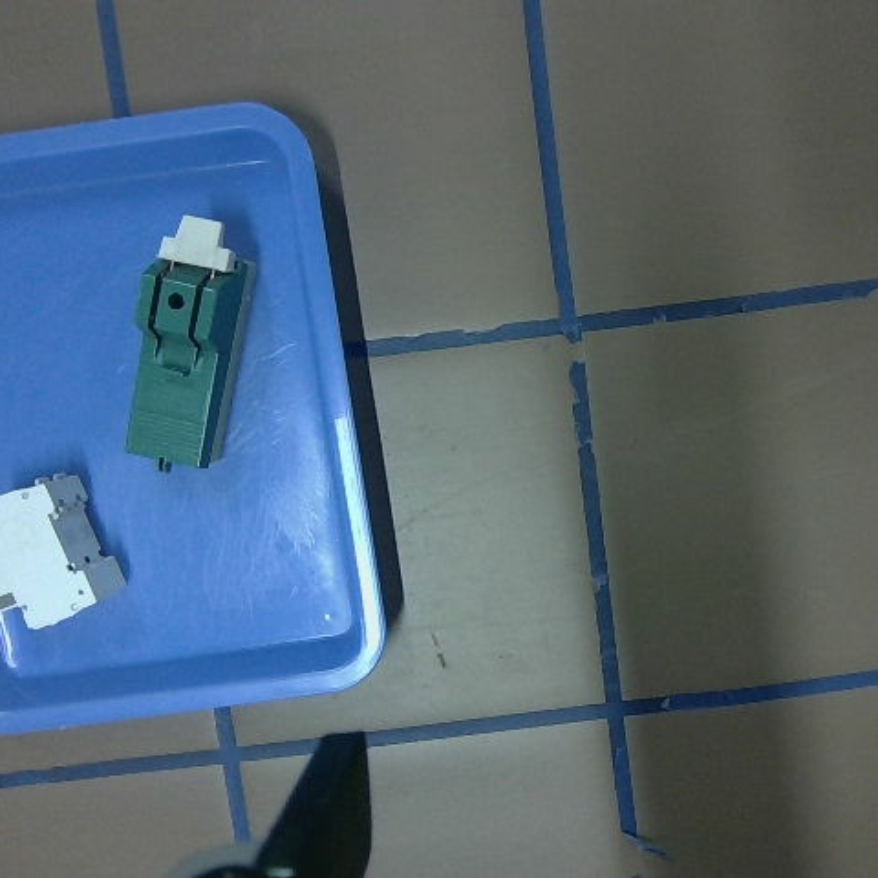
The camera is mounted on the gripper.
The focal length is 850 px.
### Does the blue tray near [249, 602] lie closer than 53 cm to the tips of the claw? Write 1 for yes and 0 for no.
1

